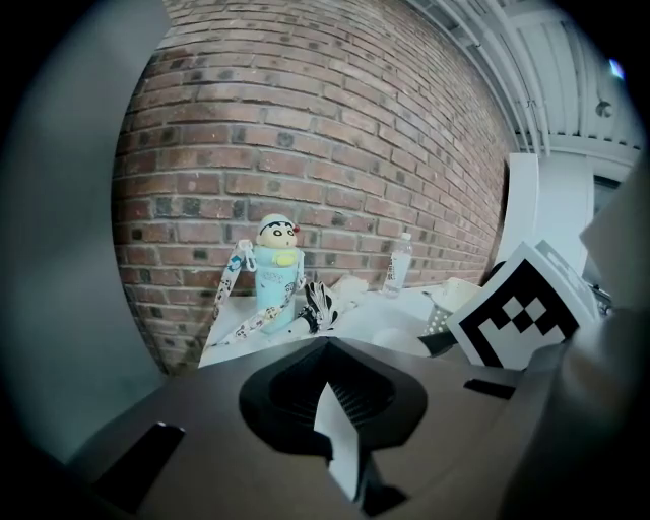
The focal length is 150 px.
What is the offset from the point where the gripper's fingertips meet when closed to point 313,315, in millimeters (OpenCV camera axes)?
(-29, 48, 177)

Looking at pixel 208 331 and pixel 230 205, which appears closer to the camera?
pixel 230 205

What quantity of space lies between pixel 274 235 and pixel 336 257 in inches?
9.76

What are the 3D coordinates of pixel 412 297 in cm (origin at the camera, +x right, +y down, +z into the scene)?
(33.9, 13.1, 53.2)

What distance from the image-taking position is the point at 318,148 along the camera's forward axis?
33.0 centimetres

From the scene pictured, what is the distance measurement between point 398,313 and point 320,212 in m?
0.362

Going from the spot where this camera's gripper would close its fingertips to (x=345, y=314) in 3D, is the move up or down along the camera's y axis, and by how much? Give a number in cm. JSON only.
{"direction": "down", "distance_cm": 7.8}

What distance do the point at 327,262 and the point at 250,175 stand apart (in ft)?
0.989

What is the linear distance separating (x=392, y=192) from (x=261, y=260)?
1.436ft

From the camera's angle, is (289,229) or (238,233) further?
(238,233)

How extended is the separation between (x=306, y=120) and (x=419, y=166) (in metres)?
0.410

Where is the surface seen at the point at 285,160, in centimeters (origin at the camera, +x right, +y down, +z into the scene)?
(-9.0, -24.1, 31.8)

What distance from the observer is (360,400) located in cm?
6.7

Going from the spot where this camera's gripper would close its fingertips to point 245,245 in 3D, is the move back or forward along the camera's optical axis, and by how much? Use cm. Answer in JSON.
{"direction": "forward", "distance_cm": 11.6}

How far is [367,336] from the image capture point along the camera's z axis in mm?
309

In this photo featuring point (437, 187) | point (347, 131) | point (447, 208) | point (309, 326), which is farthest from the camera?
point (447, 208)

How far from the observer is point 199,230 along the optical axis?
11.83 inches

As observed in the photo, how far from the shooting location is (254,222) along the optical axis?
342 millimetres

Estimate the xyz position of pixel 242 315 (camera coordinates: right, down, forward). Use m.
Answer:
(-0.183, 0.118, 0.311)

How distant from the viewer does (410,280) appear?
603 mm

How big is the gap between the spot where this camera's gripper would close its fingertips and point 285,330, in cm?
16.6

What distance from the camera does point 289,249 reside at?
23.7cm

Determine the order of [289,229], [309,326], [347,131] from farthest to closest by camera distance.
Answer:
[347,131], [309,326], [289,229]

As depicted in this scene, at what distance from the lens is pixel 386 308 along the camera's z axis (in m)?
0.432

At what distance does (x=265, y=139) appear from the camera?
11.24 inches

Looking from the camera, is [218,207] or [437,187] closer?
[218,207]

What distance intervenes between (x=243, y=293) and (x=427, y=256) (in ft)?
2.311
